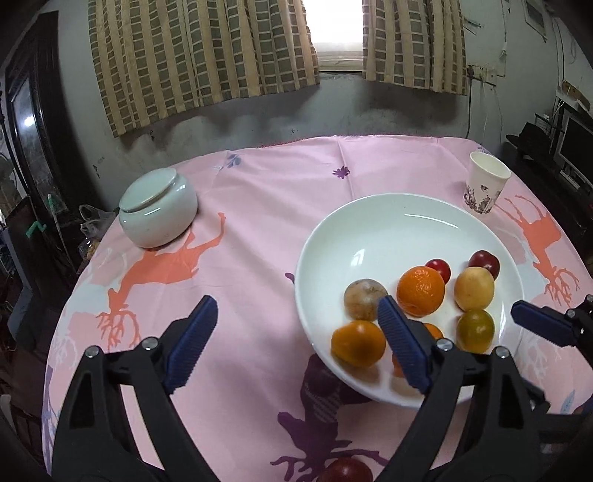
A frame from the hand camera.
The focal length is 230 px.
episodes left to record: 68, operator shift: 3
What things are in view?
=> Plate of fruit, lidded jar, paper cup, tablecloth, curtains, robot grippers
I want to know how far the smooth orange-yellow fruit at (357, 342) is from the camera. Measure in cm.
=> 14.6
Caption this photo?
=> Robot grippers over a table with a plate of fruit
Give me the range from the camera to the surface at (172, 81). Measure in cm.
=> 65.5
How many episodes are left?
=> 68 episodes
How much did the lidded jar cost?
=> The photo can't show what the jar cost.
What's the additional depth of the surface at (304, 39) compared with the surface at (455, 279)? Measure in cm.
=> 37.4
